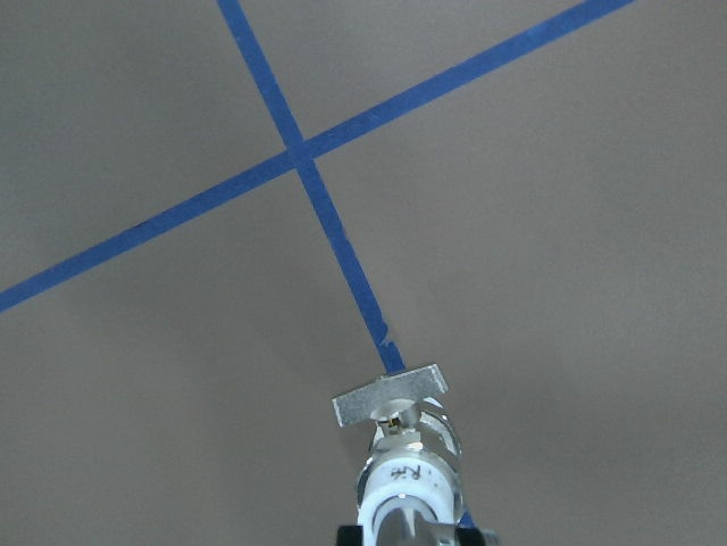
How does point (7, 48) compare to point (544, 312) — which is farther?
point (7, 48)

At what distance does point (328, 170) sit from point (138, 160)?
0.343 ft

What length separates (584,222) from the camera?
25.5 centimetres

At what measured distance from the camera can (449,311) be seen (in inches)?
10.53

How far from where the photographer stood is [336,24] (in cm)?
26.1

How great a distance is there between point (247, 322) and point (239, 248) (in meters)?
0.040

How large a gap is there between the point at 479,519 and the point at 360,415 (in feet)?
0.344

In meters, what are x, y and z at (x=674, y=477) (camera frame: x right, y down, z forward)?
(0.155, 0.103, 0.261)

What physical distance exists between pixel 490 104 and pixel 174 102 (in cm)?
16.3

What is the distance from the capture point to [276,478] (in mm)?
289

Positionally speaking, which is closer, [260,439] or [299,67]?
[299,67]

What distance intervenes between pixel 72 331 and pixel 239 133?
0.147 m

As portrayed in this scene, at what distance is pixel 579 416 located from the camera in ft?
0.867

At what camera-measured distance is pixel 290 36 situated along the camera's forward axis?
0.869 feet

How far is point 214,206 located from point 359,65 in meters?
0.105

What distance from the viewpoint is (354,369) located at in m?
0.277

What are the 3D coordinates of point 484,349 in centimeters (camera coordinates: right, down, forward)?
(6.1, 4.0, 26.7)

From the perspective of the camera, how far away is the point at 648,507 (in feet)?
0.866

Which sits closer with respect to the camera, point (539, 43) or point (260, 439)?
point (539, 43)

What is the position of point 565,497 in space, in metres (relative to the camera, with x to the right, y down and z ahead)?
(0.104, 0.116, 0.269)

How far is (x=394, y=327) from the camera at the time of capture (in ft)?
0.892
